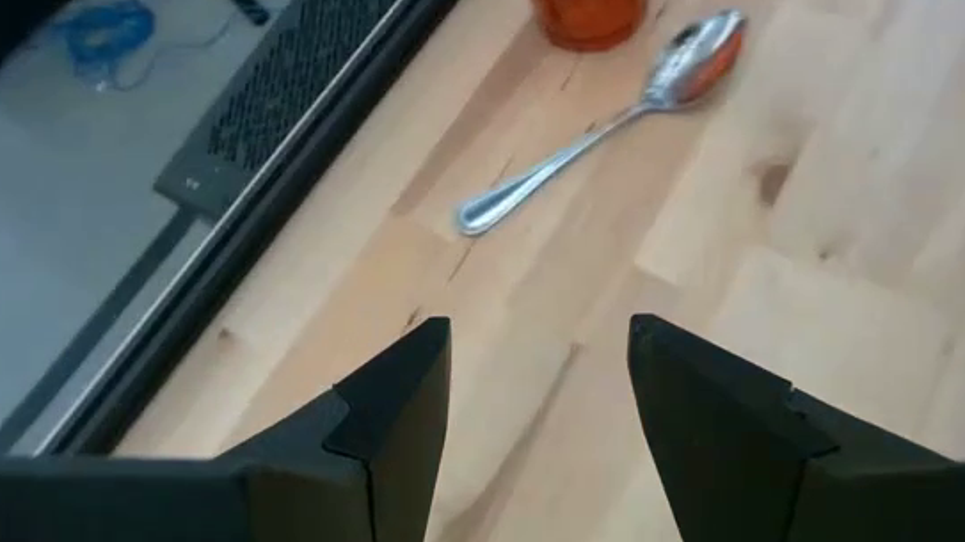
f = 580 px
Q: the depth at the spoon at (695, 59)?
A: Looking through the camera, the spoon is about 29.6cm away.
Q: What lateral correction lines the TCP up with the spoon?
A: Seen from the wrist camera, the spoon is offset from the fingertips by 9.5cm right.
Q: For alignment with the spoon, how much vertical motion in the tool frame does the gripper need?
A: In the tool frame, the up-or-down offset from the tool line to the spoon is 4.5cm up.
